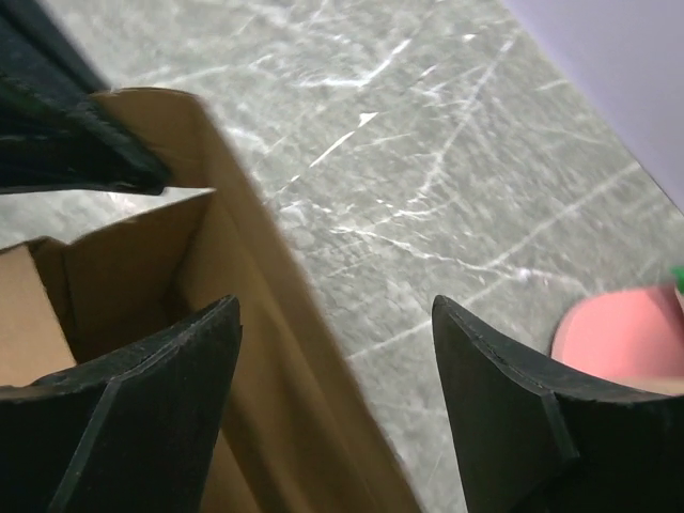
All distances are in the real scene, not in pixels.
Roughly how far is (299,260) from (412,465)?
201 millimetres

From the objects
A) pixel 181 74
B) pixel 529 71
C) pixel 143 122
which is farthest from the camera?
pixel 529 71

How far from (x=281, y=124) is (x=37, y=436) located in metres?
0.372

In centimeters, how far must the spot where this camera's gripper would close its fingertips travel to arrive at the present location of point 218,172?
6.4

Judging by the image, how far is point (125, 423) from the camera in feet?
0.242

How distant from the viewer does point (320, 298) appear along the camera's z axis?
14.45 inches

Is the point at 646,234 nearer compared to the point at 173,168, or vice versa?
the point at 173,168

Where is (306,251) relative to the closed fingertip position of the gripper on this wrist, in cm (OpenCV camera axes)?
(-3.4, -2.1, 22.4)

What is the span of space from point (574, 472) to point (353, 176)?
1.203ft

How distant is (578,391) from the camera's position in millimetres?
67

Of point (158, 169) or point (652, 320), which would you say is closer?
point (158, 169)

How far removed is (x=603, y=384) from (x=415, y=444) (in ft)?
1.054

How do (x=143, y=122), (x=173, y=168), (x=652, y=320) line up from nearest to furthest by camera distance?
(x=143, y=122) < (x=173, y=168) < (x=652, y=320)

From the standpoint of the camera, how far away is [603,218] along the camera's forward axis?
51.2cm

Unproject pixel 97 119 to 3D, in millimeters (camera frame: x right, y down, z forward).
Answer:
(-76, -41, 126)

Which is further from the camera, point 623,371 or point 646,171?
point 646,171

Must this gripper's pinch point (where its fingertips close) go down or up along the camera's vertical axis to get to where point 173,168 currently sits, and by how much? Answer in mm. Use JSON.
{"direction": "up", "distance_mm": 50}

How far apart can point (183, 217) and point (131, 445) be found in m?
0.130

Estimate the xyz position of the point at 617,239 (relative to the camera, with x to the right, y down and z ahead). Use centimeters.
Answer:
(32.8, -1.8, 51.2)

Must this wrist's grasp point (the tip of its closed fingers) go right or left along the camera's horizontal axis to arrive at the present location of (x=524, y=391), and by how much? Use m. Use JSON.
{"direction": "right", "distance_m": 0.034}

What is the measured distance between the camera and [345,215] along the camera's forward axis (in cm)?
39.5

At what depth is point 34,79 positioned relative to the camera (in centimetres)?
10.9

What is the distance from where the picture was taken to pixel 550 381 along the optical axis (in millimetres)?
76

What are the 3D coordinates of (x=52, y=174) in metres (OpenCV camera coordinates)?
(-0.099, -0.027, 0.139)

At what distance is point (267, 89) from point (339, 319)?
8.94 inches

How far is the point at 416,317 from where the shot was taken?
394 mm

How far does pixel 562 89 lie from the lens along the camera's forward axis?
545 millimetres
